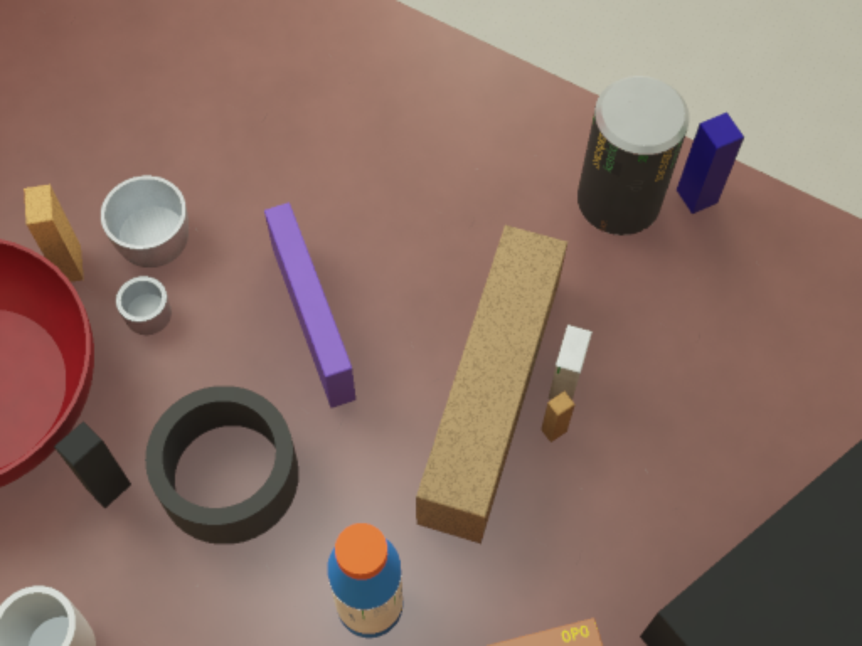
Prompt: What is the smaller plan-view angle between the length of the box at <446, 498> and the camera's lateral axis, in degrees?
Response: 73

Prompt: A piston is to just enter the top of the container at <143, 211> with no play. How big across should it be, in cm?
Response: 5.8

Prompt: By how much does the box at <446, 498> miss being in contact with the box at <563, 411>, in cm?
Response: 1.8

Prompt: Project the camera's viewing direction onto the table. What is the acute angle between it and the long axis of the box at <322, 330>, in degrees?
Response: 21

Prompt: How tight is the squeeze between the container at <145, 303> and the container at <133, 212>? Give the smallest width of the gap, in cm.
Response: 1.8

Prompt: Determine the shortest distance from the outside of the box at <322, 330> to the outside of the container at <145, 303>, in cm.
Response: 8.6

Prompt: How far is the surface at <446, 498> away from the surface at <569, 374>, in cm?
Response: 12.6

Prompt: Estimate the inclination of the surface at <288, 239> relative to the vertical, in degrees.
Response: 90

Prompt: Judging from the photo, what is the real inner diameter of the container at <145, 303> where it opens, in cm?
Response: 3.0

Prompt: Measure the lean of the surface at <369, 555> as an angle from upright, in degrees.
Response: 90

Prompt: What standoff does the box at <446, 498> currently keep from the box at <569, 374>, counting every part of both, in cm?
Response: 1.6

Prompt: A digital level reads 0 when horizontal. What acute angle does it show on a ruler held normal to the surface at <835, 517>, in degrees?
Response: 90

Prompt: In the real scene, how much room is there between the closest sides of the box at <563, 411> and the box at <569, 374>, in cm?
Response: 1.3

